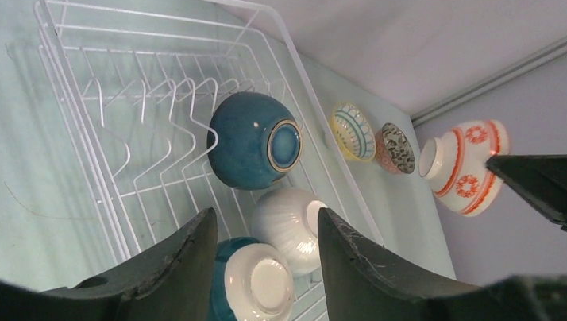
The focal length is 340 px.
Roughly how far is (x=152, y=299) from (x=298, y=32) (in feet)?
2.15

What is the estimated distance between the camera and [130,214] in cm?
35.4

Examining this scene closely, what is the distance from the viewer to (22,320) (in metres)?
0.04

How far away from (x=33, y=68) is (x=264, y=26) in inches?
15.40

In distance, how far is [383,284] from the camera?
0.220ft

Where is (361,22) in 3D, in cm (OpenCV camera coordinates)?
(14.6, -25.9, 65.6)

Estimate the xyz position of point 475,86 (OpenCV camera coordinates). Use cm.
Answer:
(49.0, -19.0, 89.9)

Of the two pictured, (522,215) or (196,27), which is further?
(522,215)

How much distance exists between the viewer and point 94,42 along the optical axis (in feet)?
1.32

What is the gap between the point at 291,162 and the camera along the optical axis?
1.330 feet

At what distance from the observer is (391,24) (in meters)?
0.67

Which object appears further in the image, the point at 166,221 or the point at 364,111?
the point at 364,111

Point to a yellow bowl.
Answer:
(352, 130)

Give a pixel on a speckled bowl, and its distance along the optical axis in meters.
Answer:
(397, 147), 0.781 meters

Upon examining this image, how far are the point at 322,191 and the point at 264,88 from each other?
203 millimetres

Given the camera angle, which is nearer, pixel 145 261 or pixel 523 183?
pixel 145 261

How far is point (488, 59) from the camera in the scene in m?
0.81

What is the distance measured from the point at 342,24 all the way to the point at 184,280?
647 mm

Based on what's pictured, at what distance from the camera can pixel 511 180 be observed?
339 millimetres
